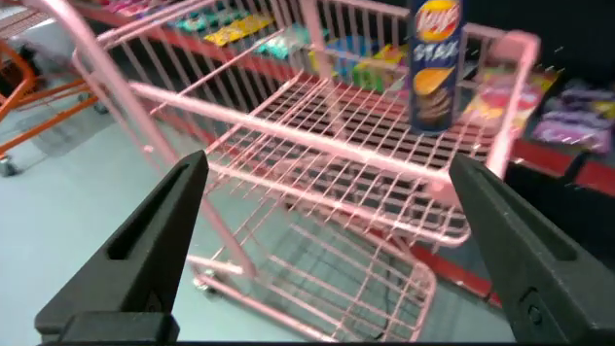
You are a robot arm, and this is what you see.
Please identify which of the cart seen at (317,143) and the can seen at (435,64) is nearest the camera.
The nearer one is the cart.
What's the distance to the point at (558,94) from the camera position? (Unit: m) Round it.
That's 0.65m.
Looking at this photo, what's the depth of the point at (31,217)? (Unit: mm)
Maybe 1268mm.
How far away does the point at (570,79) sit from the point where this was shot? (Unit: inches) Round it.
I'd estimate 27in.
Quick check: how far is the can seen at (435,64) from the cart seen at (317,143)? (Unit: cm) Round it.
Roughly 21cm in a straight line.
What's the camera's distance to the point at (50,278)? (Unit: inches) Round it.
Close to 42in.
